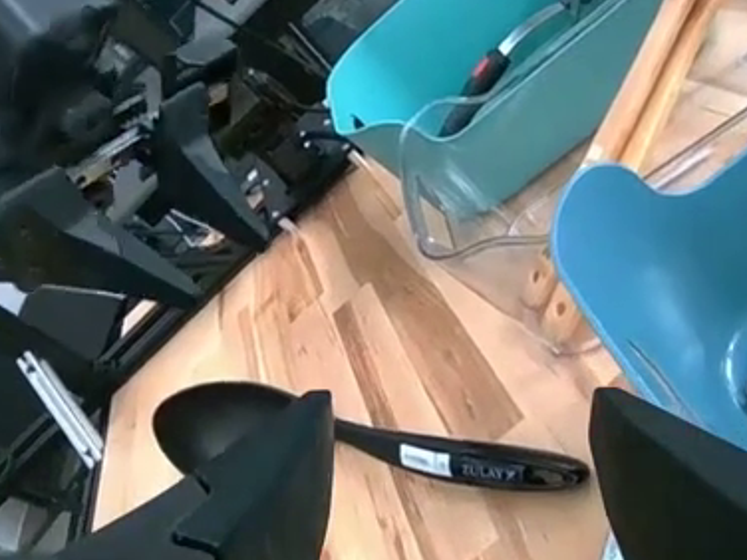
Give the up/down error between the gripper's forward axis and the black plastic ladle handle at (448, 465), measured in the wrist camera view. Roughly is fine. Use a full sentence.
=> In the gripper frame, the vertical correction needed to align with the black plastic ladle handle at (448, 465) is 0.14 metres down.
Moving forward 0.36 metres along where it's aimed, does the hand stay short of the black plastic ladle handle at (448, 465)?
=> Nope
